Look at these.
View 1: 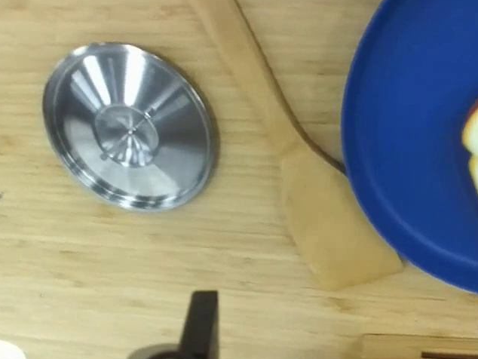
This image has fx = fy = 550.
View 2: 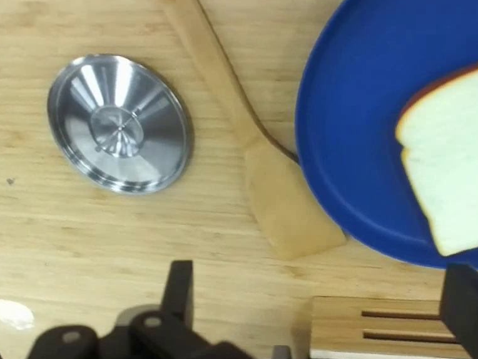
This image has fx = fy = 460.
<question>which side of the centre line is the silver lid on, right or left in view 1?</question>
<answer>left</answer>
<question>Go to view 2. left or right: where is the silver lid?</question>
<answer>left</answer>
